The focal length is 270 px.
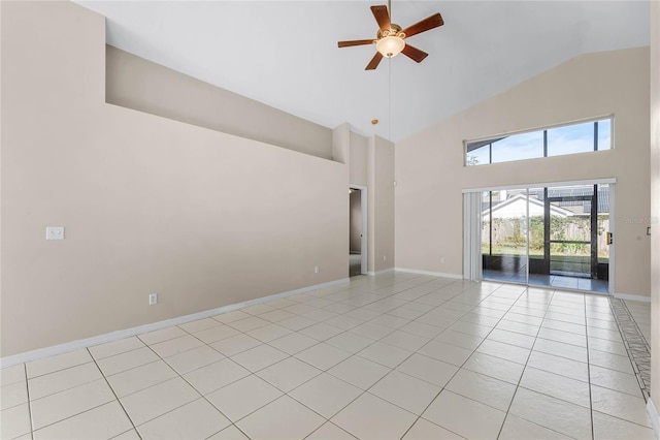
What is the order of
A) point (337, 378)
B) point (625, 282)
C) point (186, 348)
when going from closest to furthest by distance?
point (337, 378) < point (186, 348) < point (625, 282)

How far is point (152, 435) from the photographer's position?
1730mm

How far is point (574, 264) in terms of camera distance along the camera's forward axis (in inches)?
225

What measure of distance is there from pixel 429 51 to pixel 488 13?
2.82 ft

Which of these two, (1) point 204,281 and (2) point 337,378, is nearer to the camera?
(2) point 337,378

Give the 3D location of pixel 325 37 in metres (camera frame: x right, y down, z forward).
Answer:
(-0.07, -2.57, 3.87)

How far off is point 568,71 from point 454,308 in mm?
5066

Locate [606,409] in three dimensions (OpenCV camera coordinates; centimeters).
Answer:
(201, 137, 199)

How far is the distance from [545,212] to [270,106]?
5947mm

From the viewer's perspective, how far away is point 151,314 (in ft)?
11.2

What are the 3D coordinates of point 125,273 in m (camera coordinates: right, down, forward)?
(-2.40, 0.62, 3.22)

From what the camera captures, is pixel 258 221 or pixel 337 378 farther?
pixel 258 221

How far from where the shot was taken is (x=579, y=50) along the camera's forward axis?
16.3ft

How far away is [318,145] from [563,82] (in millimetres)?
4967

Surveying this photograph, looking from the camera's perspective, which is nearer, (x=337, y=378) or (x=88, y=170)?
(x=337, y=378)

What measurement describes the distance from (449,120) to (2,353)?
811cm

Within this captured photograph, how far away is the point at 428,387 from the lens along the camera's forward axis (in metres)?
2.25

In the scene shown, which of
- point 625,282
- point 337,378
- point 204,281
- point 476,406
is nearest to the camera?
point 476,406

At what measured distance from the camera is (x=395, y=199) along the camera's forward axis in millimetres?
7578

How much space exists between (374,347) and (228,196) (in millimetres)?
2939

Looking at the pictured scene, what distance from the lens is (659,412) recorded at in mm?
1774

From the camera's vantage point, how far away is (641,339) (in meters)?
3.20

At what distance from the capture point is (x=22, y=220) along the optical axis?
264 centimetres
